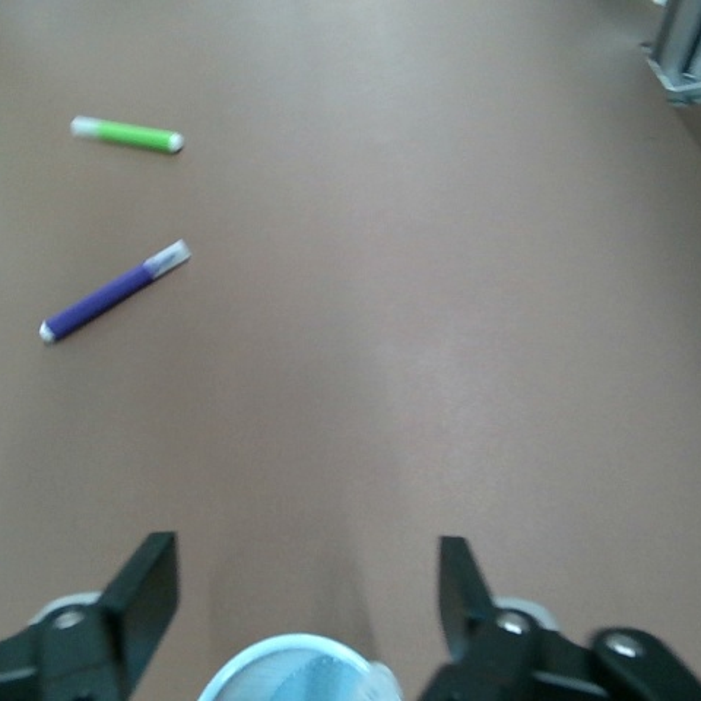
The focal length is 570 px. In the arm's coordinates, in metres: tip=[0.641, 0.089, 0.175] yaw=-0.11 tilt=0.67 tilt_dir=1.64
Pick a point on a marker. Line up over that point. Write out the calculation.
Marker: pixel (62, 324)
Spot straight below the gripper: (374, 622)
Offset right in the picture ~ -0.236 m
Offset up in the picture ~ 0.216 m
Picture right, in the arm's axes = (cos(yaw), sin(yaw)) = (cos(-0.11), sin(-0.11)) = (0.994, -0.110)
Picture up, in the arm's axes = (-sin(yaw), cos(yaw)) = (0.110, 0.994)
Move = offset right * picture right + offset up * picture up = -0.236 * (0.994, -0.110) + 0.216 * (0.110, 0.994) = (-0.211, 0.241) m
Goal = tip + move = (0.641, 0.089) + (-0.211, 0.241) = (0.430, 0.330) m
Length of the move = sqrt((-0.211)**2 + 0.241**2) = 0.320 m
Lined up already (within 0.02 m)? 0.320 >= 0.02, so no
